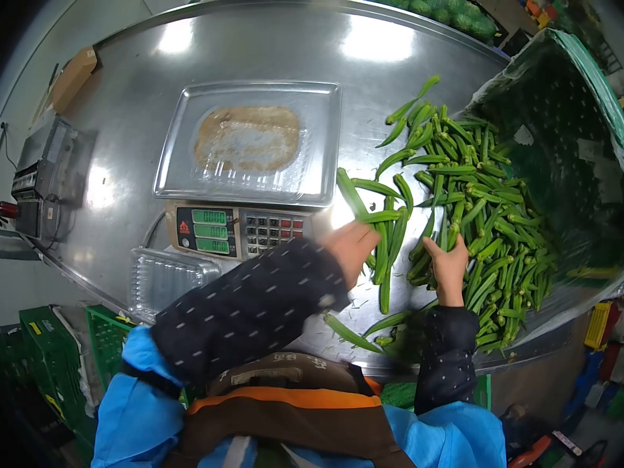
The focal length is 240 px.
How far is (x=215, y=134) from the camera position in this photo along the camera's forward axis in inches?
15.42

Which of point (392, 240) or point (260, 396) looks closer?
point (260, 396)

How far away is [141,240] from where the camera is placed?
481 millimetres

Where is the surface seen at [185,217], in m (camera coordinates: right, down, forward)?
(-0.249, -0.031, 0.422)

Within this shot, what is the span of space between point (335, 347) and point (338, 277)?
0.29 meters

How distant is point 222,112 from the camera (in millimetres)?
394

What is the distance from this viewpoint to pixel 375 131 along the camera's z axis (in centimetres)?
50.6

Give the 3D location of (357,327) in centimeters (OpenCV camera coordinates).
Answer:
(9.3, 19.6, 47.1)

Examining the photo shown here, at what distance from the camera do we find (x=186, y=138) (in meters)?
0.39

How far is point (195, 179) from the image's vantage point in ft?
1.25

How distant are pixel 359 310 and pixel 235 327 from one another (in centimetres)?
31.4

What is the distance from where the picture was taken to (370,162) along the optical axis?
0.50m

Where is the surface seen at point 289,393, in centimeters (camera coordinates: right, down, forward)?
(-3.0, 17.8, 22.5)

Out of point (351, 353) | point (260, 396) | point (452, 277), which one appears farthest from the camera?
point (351, 353)

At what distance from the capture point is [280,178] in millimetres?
382

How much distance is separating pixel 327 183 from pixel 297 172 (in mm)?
54

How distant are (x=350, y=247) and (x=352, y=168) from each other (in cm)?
26.7

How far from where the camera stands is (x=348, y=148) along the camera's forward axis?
50.1cm

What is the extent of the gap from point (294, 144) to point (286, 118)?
53 mm

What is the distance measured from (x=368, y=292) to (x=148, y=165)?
62.8cm

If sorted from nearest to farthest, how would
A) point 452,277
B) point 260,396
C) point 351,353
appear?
1. point 260,396
2. point 452,277
3. point 351,353
